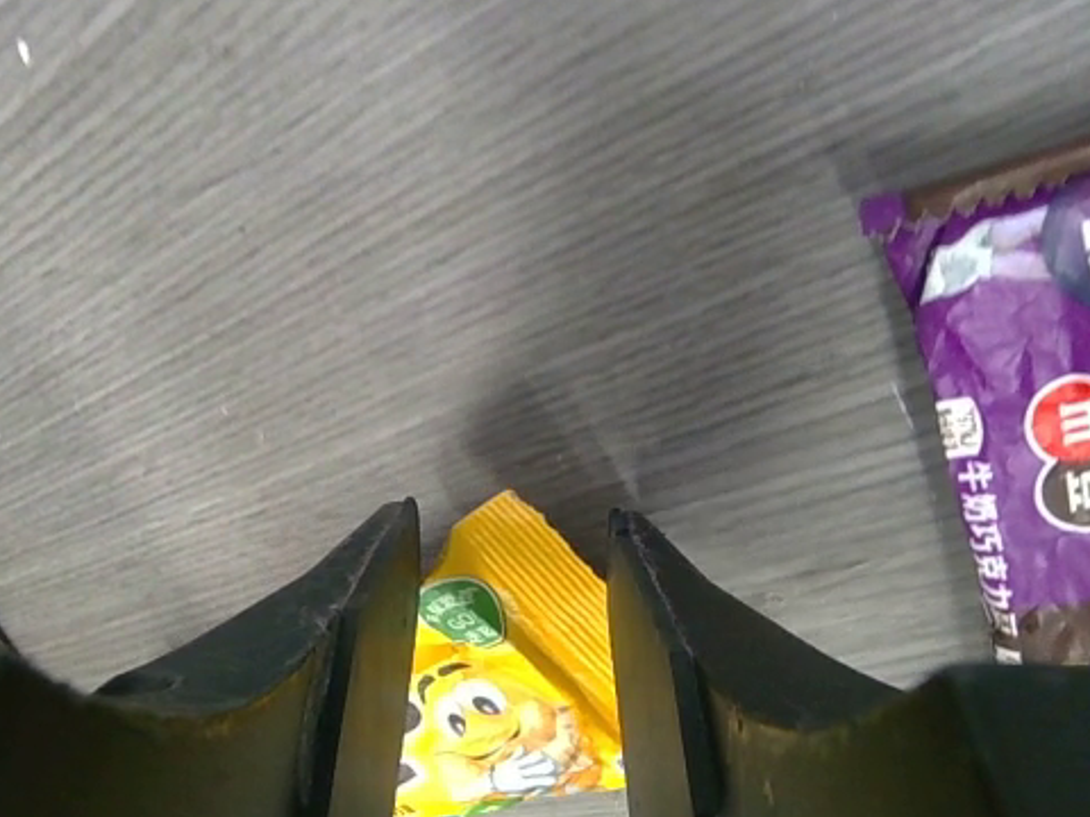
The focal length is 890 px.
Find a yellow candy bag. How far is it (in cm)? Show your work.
Pixel: (512, 725)
Edges: (478, 509), (508, 805)
Size in the image = √((508 − 478)² + (805 − 509)²) = 298 px
Real size ≈ 5.5 cm
Distance = focal length × real size ÷ size in the image = 890 × 5.5 ÷ 298 = 16.4 cm
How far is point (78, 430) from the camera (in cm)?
19.4
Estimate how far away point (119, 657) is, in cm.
22.5
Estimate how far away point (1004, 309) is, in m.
0.104
